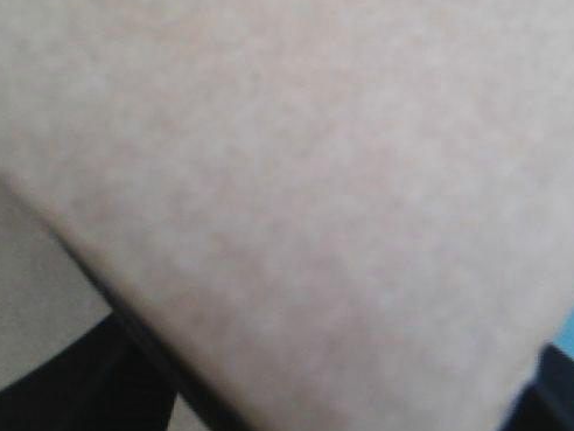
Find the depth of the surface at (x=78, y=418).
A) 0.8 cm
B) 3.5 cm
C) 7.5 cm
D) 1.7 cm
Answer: C
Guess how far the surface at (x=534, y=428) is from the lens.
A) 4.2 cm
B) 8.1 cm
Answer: B
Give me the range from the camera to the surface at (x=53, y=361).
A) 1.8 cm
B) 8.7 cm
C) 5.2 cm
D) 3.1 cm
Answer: B
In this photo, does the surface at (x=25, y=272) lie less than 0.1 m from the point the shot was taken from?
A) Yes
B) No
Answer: B
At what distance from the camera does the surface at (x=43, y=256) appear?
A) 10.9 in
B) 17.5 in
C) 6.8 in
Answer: A
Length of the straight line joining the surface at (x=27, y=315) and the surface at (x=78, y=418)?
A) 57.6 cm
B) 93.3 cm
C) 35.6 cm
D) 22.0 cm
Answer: D
